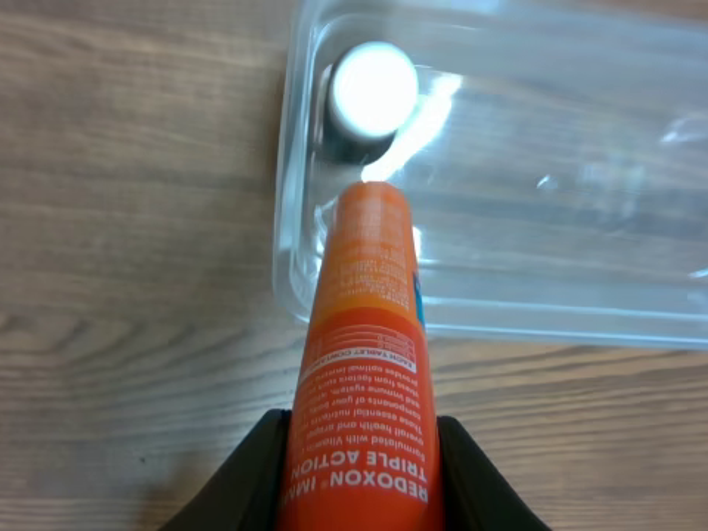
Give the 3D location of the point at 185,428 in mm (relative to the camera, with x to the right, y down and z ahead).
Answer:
(-107, 103, 303)

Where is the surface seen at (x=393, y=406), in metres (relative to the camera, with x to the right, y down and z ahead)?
(0.006, 0.023, 0.077)

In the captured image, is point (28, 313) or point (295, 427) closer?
point (295, 427)

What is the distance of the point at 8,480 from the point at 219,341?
159 millimetres

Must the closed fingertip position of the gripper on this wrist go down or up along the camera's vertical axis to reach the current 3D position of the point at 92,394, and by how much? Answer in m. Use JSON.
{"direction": "down", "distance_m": 0.045}

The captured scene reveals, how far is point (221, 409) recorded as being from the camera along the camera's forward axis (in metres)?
0.303

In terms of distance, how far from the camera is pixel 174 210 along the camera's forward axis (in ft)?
0.897

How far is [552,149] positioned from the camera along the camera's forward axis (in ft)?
0.955

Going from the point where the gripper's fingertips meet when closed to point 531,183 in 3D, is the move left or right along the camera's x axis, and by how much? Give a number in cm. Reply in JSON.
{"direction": "right", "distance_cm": 11.0}

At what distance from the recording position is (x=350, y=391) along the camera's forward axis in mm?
78

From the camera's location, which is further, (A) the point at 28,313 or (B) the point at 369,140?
(A) the point at 28,313

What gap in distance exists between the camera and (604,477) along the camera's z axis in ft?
1.143

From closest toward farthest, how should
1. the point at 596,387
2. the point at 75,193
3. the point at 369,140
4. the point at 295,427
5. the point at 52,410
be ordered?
the point at 295,427, the point at 369,140, the point at 75,193, the point at 52,410, the point at 596,387

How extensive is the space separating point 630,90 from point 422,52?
0.433 ft

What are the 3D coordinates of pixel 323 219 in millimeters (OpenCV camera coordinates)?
(-18, -27, 283)

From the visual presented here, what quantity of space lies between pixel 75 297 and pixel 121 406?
0.073 meters

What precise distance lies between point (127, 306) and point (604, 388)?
319 mm

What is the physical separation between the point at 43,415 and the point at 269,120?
224 millimetres

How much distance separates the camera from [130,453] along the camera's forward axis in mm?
302

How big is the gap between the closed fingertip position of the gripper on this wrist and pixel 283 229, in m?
0.200

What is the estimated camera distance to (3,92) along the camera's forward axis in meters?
0.251

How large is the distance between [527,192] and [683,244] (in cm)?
11.9

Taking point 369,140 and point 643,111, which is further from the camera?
point 643,111

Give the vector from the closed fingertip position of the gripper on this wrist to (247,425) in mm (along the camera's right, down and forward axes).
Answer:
(-69, 69, 212)

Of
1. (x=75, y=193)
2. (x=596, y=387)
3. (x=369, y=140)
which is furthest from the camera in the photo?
(x=596, y=387)

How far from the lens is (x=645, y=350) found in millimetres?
330

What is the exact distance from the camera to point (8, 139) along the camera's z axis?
0.839ft
